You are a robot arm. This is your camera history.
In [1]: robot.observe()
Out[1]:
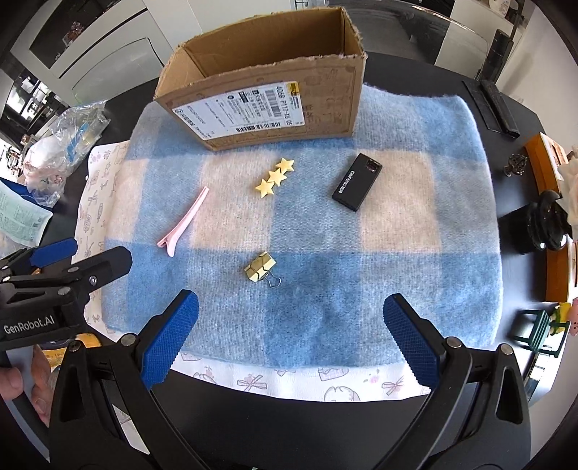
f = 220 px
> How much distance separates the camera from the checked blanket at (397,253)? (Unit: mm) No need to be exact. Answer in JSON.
{"estimate_mm": 224}
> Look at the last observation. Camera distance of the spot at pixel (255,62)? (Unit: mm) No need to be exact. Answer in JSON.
{"estimate_mm": 230}
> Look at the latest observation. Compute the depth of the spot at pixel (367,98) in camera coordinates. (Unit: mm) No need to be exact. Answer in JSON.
{"estimate_mm": 259}
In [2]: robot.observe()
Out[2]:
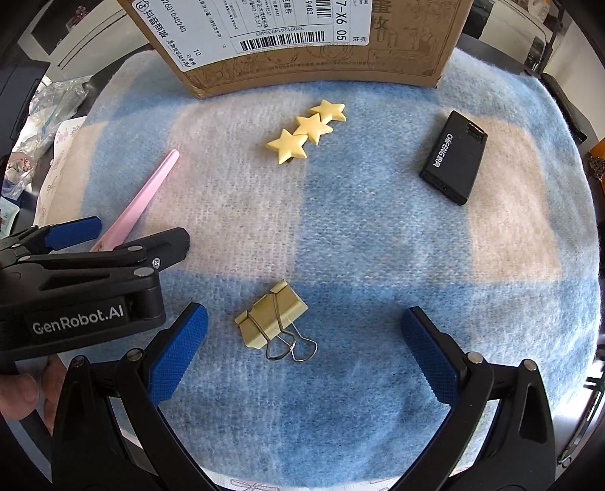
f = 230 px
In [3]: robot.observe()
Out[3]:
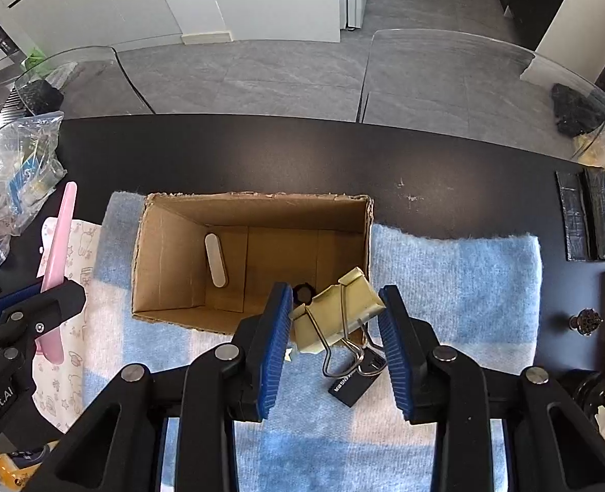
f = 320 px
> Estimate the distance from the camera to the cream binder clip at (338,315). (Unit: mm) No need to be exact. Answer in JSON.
{"estimate_mm": 105}
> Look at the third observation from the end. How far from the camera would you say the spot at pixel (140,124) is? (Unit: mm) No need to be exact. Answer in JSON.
{"estimate_mm": 303}
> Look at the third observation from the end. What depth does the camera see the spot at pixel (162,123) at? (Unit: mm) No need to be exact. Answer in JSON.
{"estimate_mm": 301}
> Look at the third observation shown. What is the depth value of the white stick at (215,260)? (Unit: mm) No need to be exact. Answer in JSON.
{"estimate_mm": 360}
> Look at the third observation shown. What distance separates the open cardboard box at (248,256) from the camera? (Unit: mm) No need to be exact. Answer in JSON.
{"estimate_mm": 362}
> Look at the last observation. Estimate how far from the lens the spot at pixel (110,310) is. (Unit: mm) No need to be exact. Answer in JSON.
{"estimate_mm": 369}
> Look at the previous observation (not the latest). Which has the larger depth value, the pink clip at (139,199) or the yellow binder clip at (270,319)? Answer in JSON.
{"estimate": "pink clip"}
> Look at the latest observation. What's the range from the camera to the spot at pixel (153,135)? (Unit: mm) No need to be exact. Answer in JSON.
{"estimate_mm": 462}
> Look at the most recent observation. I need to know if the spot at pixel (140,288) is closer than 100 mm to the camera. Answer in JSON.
{"estimate": false}
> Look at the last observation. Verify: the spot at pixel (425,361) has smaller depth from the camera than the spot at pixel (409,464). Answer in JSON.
{"estimate": true}
